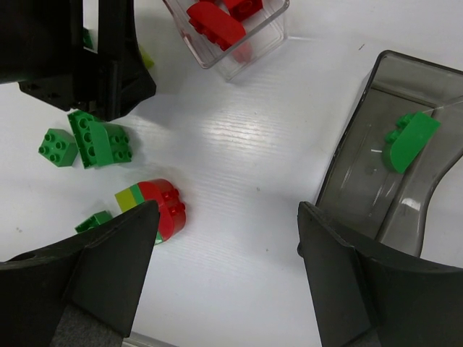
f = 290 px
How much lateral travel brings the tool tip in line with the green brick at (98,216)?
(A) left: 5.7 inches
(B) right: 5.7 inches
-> A
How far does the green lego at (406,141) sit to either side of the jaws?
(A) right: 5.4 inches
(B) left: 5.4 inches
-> A
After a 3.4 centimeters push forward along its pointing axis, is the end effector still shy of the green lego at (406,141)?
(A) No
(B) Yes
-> B
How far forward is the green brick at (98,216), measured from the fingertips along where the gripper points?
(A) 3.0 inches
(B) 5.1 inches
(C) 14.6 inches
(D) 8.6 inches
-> A
